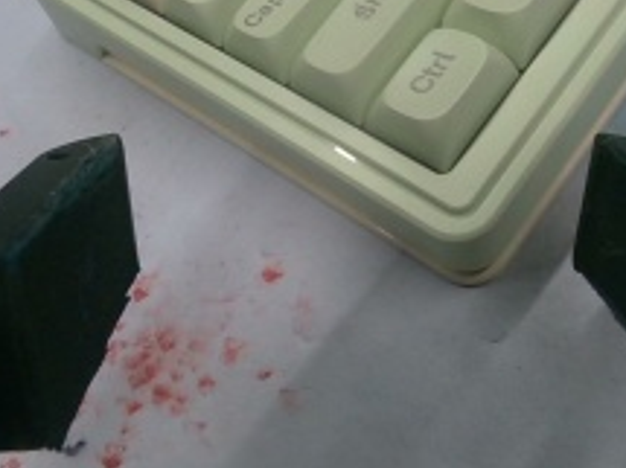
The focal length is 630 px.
(1) Give an estimate of the distance between the spot at pixel (280, 277) and the spot at pixel (356, 449). Report lengths in cm. Just the number.
Solution: 3.8
(2) Give an estimate of the distance between the spot at pixel (461, 425) and the spot at pixel (147, 21). Report lengths in cm. Just the number.
Solution: 10.5
(3) Give an estimate of the distance between the spot at pixel (458, 446) and the spot at pixel (135, 454). Report lengths in cm. Just the number.
Solution: 6.5
(4) Need depth of the spot at pixel (461, 425) from the camera. Report lengths in cm. Just the number.
Solution: 11.1
